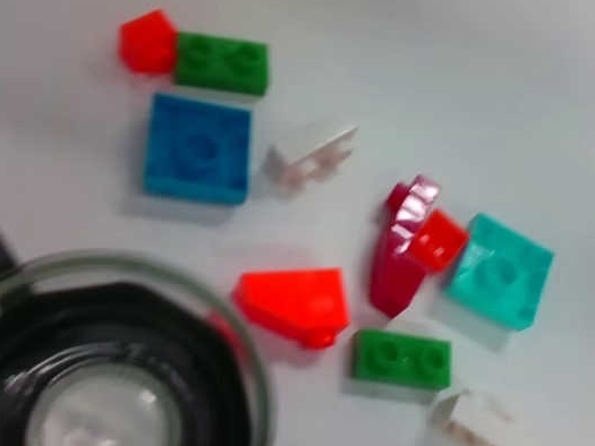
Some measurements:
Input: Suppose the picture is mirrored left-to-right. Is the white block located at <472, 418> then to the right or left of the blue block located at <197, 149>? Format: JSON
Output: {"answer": "left"}
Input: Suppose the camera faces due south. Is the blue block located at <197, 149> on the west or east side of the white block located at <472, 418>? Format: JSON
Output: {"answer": "east"}
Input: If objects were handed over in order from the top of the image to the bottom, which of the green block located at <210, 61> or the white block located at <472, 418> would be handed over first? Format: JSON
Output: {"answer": "the green block"}
